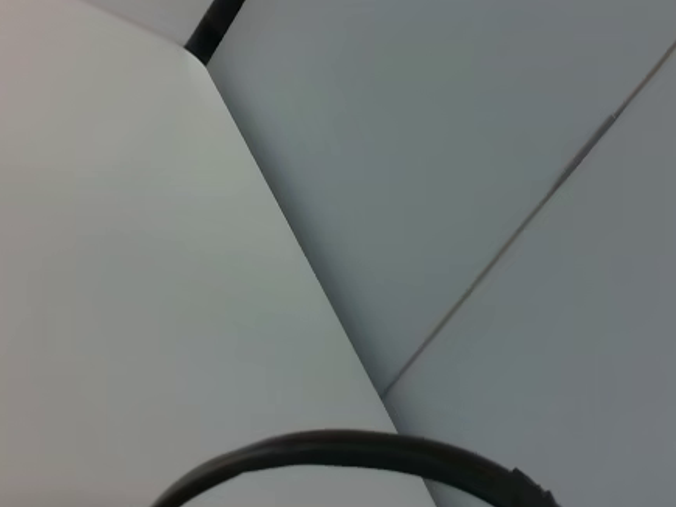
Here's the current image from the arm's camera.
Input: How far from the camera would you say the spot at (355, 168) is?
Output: It's 62.0 cm away.
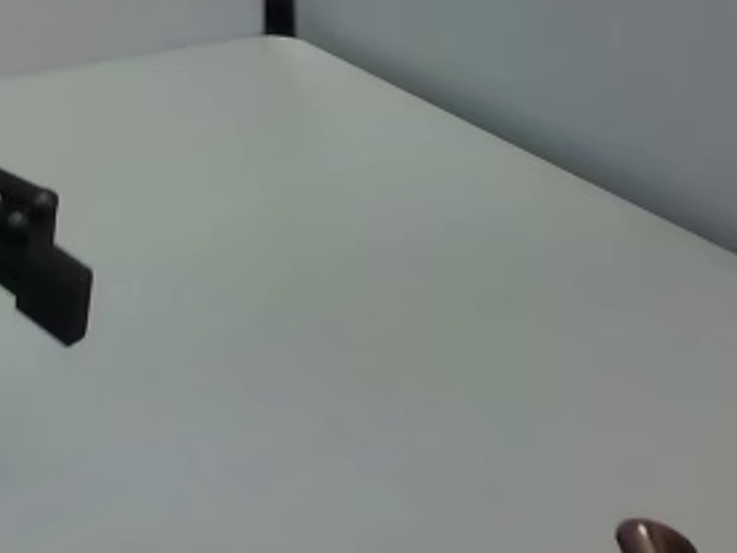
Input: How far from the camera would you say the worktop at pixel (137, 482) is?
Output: It's 52.0 cm away.
